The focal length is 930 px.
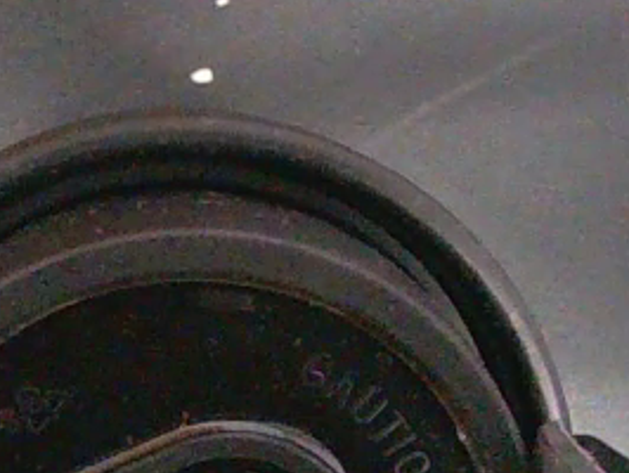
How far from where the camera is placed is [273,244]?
8.7cm

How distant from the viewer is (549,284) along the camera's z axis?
0.789 ft

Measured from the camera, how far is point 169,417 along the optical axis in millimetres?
90

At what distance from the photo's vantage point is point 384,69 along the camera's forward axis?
0.723 ft

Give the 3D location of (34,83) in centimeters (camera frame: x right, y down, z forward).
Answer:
(-6.2, -3.4, 19.8)

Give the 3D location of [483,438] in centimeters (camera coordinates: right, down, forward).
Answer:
(1.6, 1.9, 9.4)

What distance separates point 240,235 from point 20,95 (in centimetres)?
12.9

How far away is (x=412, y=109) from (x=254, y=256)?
14.4 cm

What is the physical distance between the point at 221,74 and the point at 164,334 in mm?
130

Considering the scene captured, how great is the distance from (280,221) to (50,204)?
2.5cm

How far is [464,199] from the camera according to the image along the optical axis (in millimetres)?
231

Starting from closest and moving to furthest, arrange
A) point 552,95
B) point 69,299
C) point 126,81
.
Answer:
point 69,299, point 126,81, point 552,95

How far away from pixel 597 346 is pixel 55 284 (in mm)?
190

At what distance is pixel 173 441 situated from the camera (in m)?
0.090

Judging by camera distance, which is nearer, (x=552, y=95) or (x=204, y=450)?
(x=204, y=450)

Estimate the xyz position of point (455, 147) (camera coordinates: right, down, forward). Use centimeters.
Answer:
(3.3, -2.2, 22.8)

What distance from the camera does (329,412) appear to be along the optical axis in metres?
0.093

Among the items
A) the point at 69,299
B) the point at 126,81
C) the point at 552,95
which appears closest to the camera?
the point at 69,299

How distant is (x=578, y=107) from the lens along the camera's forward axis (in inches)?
9.28

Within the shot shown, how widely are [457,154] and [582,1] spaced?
0.161ft

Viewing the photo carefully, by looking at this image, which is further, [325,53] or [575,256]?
[575,256]

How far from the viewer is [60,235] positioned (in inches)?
3.41
